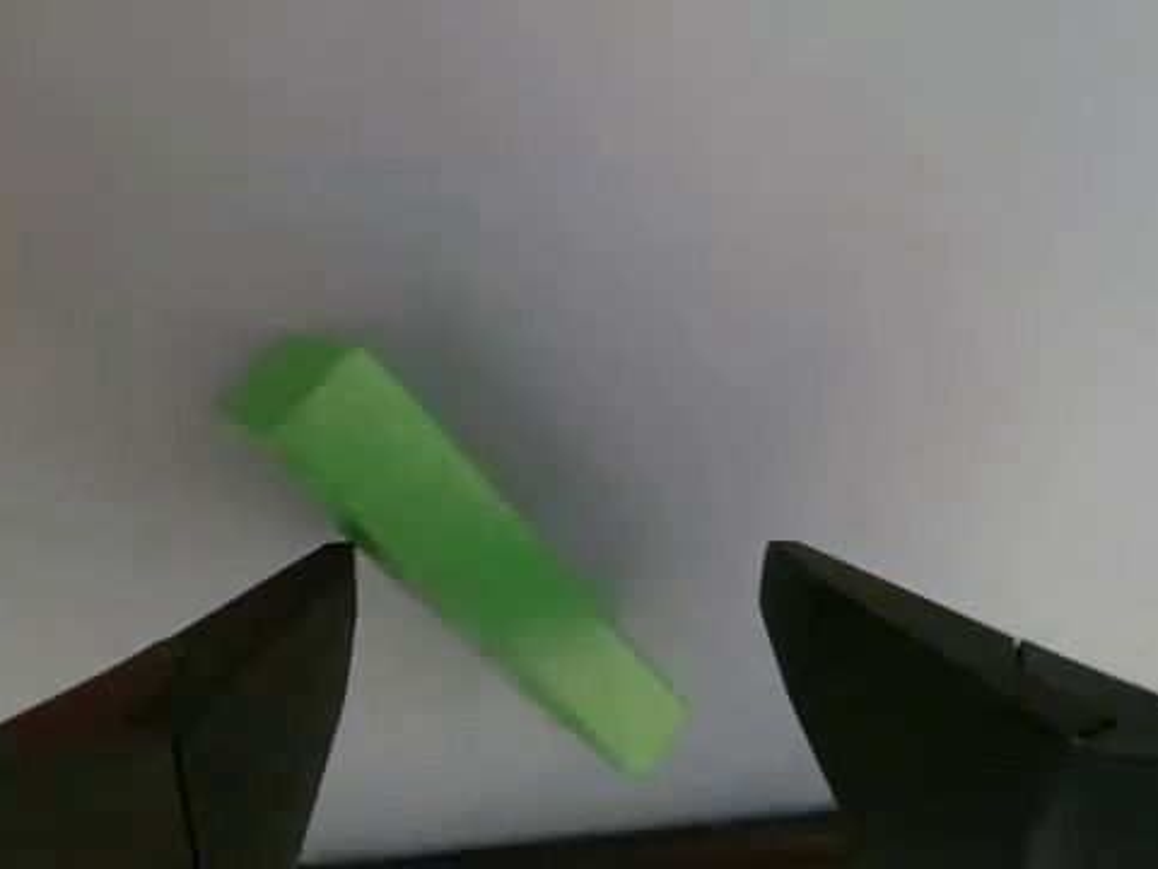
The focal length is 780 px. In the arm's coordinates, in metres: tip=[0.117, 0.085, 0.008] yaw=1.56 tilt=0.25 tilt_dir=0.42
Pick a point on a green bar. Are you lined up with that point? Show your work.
Green bar: pixel (442, 553)
Going straight down, the gripper lands at: (556, 571)
Offset right in the image ≈ -0.016 m
Offset up in the image ≈ 0.013 m
Image right, in the arm's axes = (cos(yaw), sin(yaw)) = (cos(1.56), sin(1.56)) = (0.011, 1.000)
Image up, in the arm's axes = (-sin(yaw), cos(yaw)) = (-1.000, 0.011)
Move = offset right × image right + offset up × image up = -0.016 × (0.011, 1.000) + 0.013 × (-1.000, 0.011) = (-0.013, -0.016) m
Goal = tip + move = (0.117, 0.085) + (-0.013, -0.016) = (0.104, 0.069) m
Distance to move = √((-0.013)² + (-0.016)²) = 0.021 m
Lined up (within 0.02 m)? 0.021 ≥ 0.02, so no
